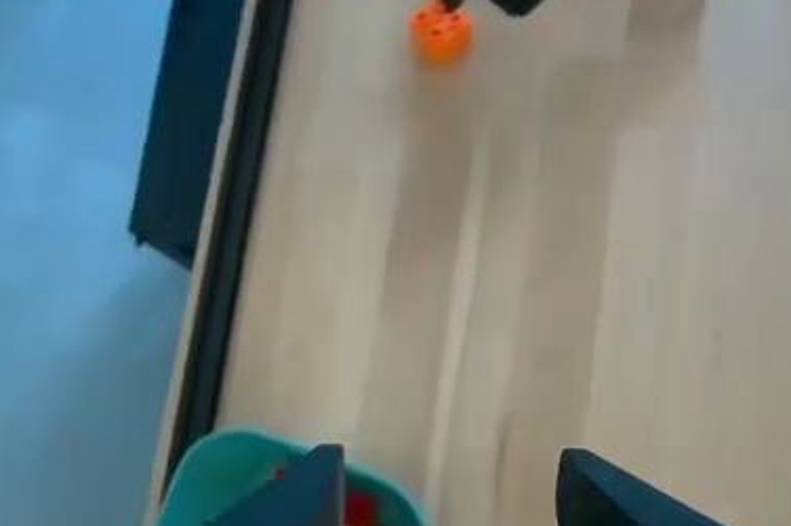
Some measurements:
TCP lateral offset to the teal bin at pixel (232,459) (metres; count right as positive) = -0.10
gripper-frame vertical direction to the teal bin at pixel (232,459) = down
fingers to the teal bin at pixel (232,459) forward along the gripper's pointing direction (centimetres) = 26
